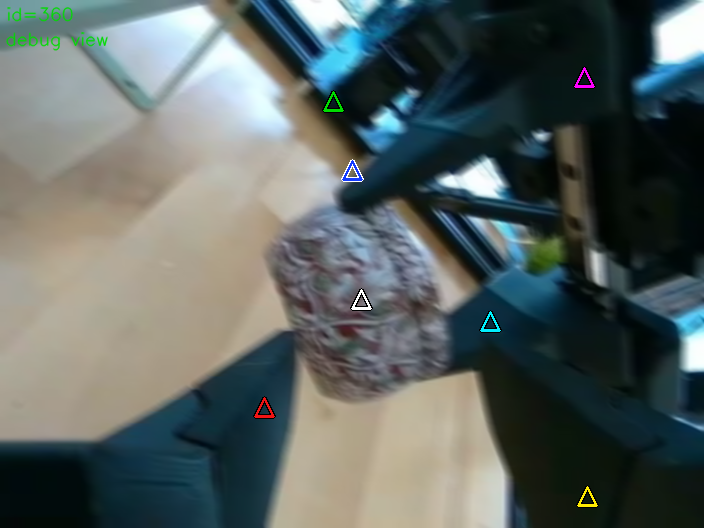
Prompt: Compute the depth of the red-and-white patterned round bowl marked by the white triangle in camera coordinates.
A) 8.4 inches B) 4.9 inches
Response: B

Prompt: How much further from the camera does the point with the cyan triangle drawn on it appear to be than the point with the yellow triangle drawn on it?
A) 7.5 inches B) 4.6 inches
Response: B

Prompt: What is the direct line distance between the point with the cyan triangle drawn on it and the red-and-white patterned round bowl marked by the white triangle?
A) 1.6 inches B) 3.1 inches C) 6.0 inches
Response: B

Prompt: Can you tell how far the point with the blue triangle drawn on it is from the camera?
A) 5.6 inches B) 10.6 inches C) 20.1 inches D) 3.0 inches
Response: C

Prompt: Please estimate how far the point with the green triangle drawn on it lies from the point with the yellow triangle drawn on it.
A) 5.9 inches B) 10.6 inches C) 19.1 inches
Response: C

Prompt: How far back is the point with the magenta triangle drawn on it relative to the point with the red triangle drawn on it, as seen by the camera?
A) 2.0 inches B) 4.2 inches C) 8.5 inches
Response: A

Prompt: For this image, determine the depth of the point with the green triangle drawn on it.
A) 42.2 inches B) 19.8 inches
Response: B

